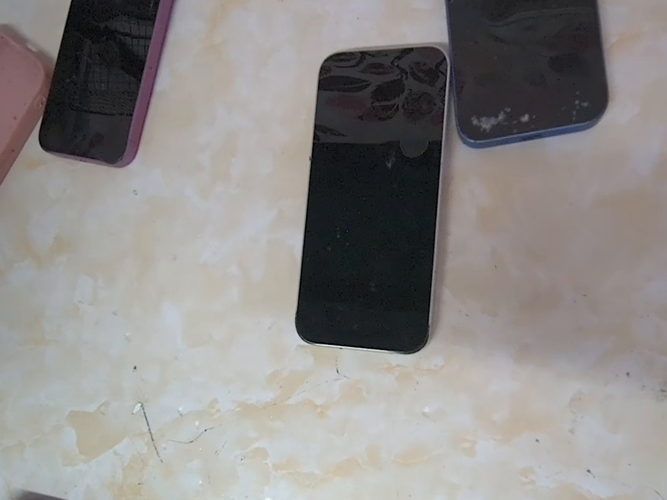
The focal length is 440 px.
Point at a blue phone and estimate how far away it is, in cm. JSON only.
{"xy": [527, 39], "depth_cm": 21.5}
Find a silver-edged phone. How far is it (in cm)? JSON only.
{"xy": [370, 208], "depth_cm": 22.5}
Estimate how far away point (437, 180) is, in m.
0.217
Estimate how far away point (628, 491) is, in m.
0.192
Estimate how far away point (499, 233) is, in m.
0.217
